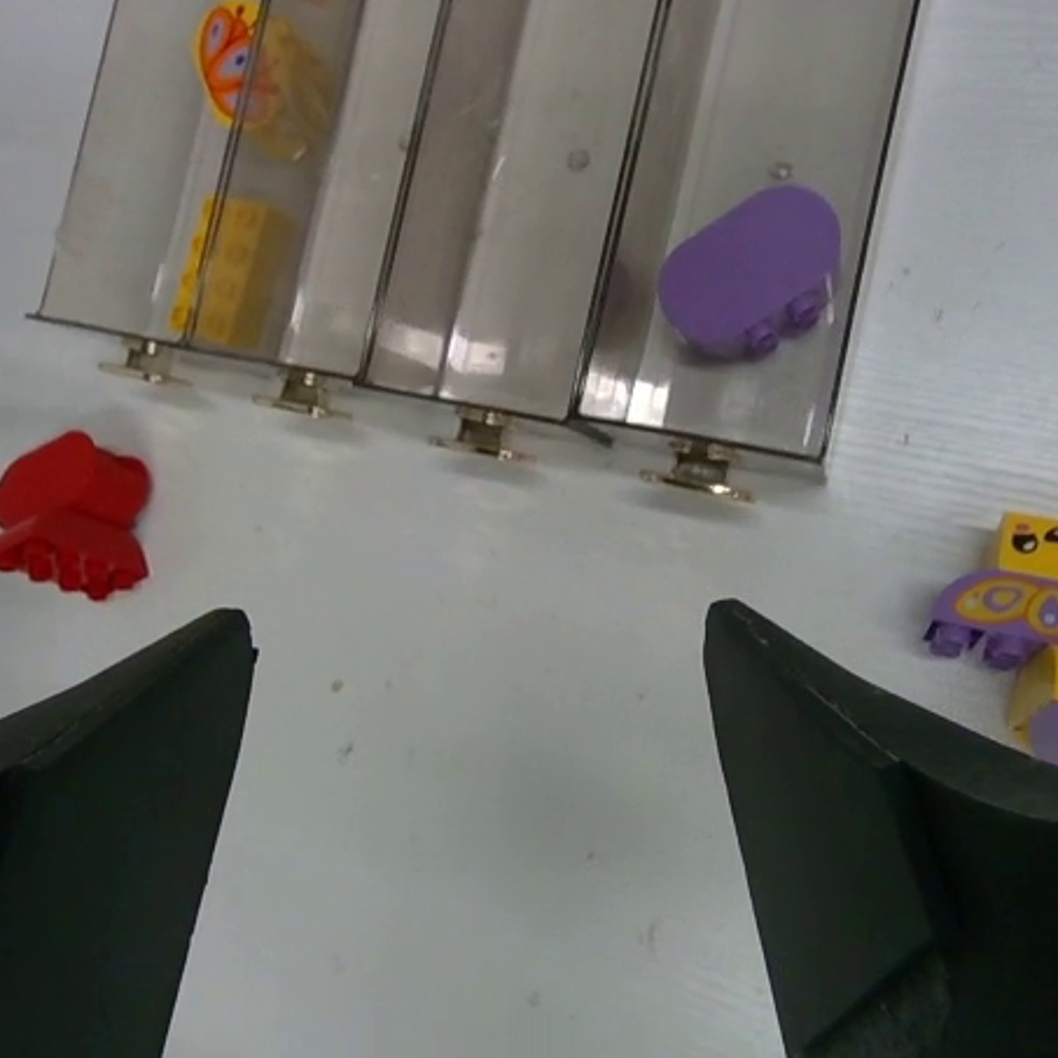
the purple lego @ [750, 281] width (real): 6 cm
